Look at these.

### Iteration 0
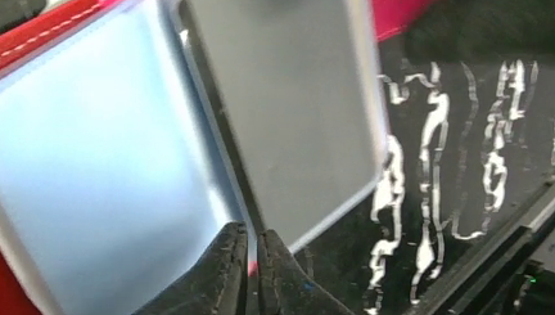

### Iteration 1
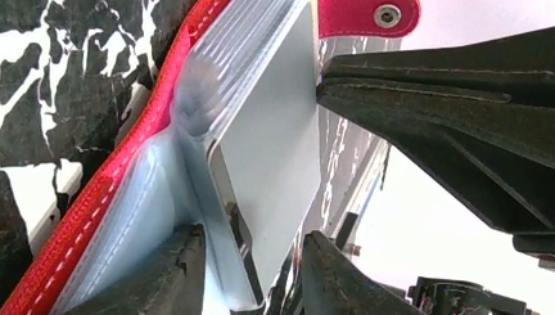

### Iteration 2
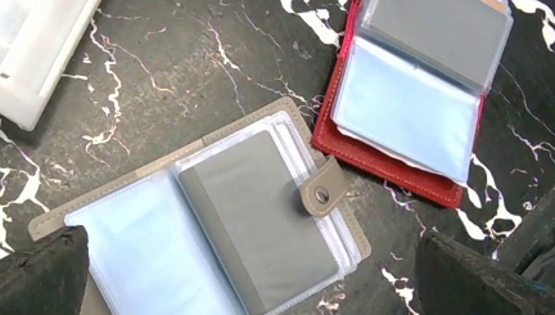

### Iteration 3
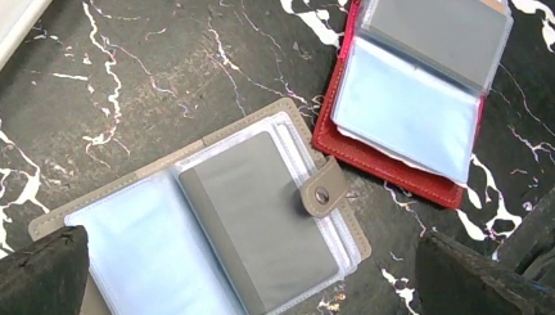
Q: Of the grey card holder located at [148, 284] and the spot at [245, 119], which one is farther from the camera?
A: spot at [245, 119]
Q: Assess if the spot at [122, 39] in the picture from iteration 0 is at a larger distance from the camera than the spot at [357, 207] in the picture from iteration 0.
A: no
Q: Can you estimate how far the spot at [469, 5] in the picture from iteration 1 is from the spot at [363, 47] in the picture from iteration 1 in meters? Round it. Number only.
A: 0.27
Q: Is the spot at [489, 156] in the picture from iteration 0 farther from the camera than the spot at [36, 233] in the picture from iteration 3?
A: yes
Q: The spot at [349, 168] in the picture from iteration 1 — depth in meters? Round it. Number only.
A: 0.45
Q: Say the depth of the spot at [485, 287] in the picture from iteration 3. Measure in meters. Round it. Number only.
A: 0.10
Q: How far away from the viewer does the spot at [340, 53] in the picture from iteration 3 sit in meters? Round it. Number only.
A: 0.33
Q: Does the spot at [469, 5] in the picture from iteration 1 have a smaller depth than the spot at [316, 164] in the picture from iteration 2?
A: no
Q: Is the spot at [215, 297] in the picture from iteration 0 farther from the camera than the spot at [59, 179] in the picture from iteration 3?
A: no
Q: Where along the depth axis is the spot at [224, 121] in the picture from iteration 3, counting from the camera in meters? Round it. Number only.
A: 0.31
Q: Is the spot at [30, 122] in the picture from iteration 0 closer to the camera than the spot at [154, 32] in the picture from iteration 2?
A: yes
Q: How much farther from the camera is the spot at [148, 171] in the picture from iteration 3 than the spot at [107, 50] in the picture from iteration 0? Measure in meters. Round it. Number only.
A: 0.17
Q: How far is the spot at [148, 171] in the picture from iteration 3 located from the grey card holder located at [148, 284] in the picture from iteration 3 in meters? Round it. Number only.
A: 0.06
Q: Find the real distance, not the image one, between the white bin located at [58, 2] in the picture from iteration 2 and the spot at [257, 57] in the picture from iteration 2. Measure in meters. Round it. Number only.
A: 0.12
